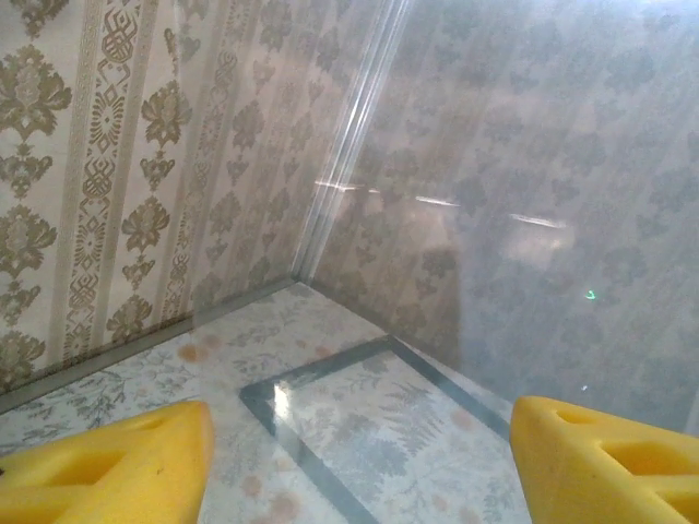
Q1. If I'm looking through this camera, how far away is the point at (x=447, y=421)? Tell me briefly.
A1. Measured from the camera, the point at (x=447, y=421) is 0.640 metres away.

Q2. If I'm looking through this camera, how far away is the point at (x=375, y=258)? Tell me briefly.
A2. Measured from the camera, the point at (x=375, y=258) is 0.878 metres away.

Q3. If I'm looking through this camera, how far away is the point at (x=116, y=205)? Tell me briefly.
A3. Measured from the camera, the point at (x=116, y=205) is 0.459 metres away.

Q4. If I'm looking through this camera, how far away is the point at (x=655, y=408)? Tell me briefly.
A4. Measured from the camera, the point at (x=655, y=408) is 0.715 metres away.

